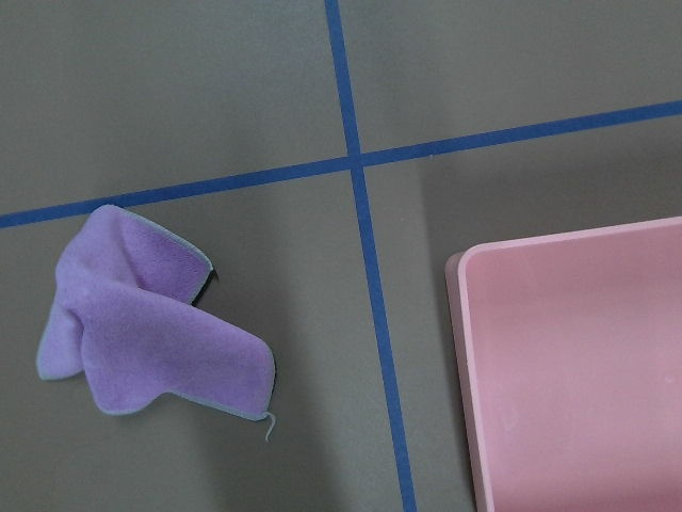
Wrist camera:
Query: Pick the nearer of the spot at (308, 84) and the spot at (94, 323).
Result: The spot at (94, 323) is closest.
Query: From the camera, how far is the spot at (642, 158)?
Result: Approximately 36.5 centimeters.
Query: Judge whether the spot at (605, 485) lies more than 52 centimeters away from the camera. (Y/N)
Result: N
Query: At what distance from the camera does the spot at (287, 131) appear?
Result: Roughly 37.4 centimeters from the viewpoint.
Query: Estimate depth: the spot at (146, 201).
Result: That's 38.1 centimeters.
